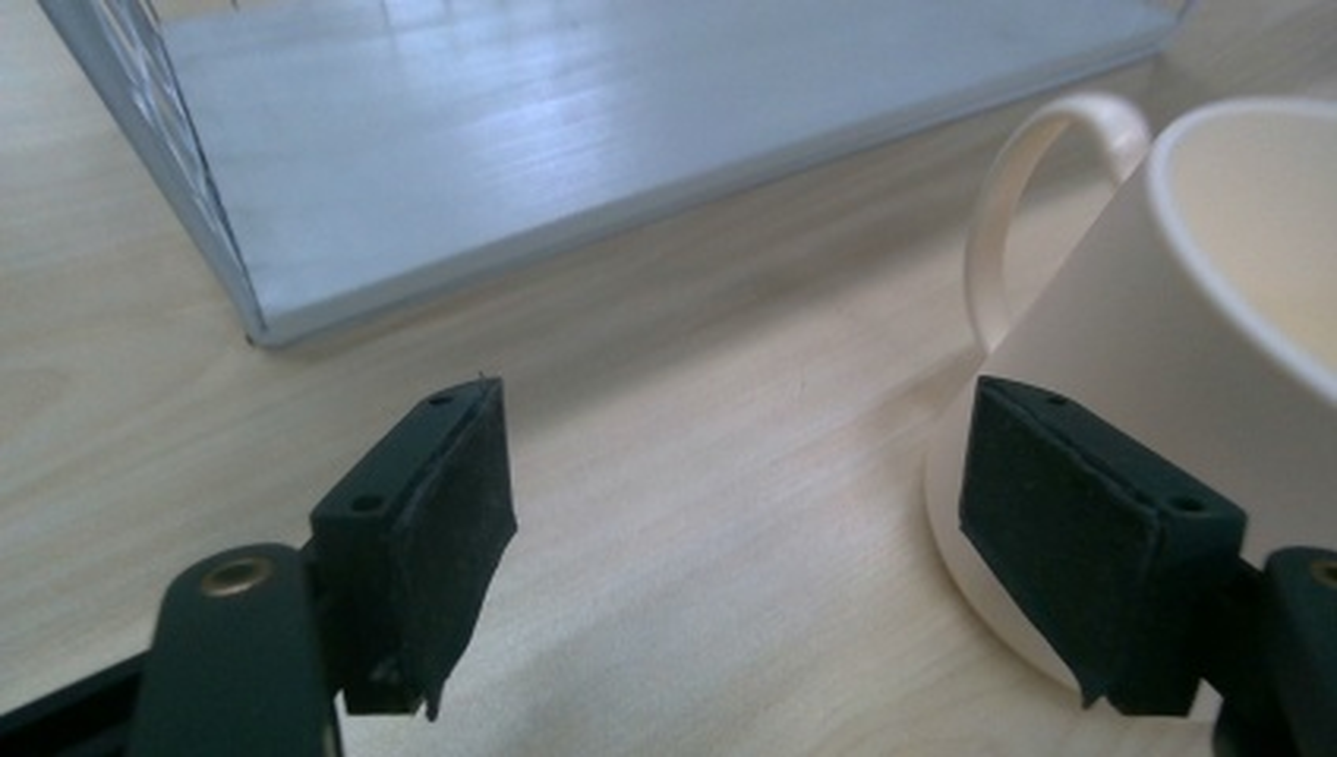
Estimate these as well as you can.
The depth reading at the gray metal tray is 20.1 cm.
